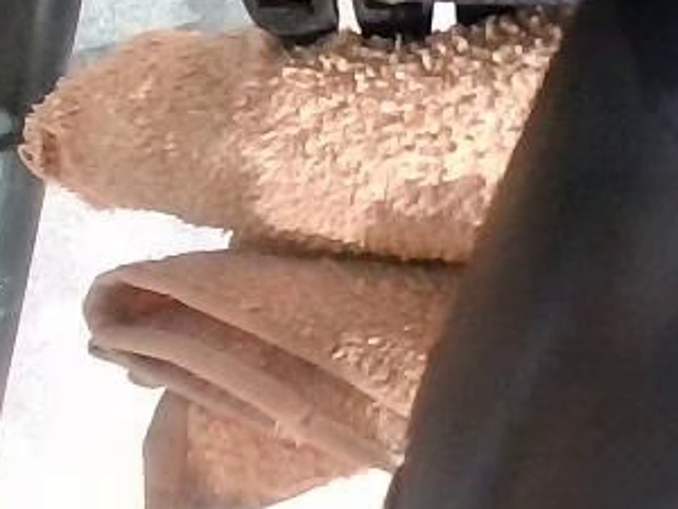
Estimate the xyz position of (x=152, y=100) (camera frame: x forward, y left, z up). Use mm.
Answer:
(137, 36, 30)

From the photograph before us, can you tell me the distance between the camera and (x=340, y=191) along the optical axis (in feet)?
0.397

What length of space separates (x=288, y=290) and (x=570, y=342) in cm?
7.2

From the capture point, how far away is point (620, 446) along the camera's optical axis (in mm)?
64

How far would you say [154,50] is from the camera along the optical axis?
14.2 cm

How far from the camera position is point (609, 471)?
0.065 metres

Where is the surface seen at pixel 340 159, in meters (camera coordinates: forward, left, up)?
(0.119, 0.000, 0.016)

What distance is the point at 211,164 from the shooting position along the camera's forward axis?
130 millimetres

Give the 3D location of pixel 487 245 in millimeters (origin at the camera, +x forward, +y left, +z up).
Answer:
(69, -15, 1)

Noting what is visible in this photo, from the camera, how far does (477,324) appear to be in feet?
0.229

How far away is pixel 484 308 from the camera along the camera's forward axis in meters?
0.069

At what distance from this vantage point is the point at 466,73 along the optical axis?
107 millimetres

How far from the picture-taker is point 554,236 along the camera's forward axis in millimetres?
62

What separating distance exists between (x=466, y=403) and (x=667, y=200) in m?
0.030
